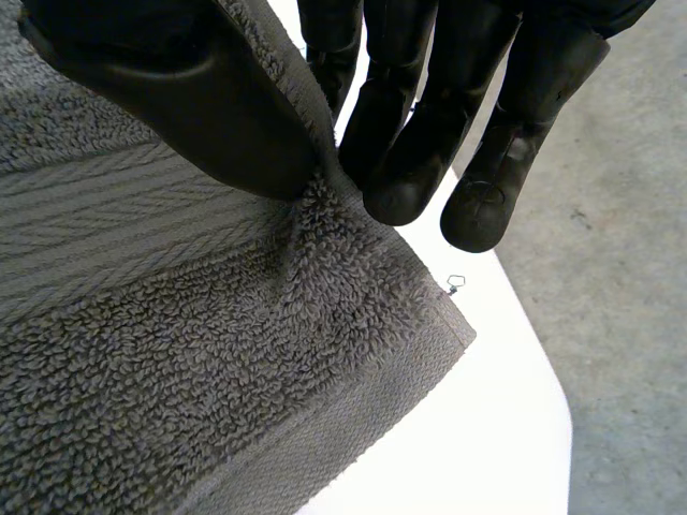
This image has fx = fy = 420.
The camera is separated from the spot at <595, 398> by 54.1 cm.
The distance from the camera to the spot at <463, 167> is 54.5 cm.
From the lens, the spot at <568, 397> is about 55.9 cm away.
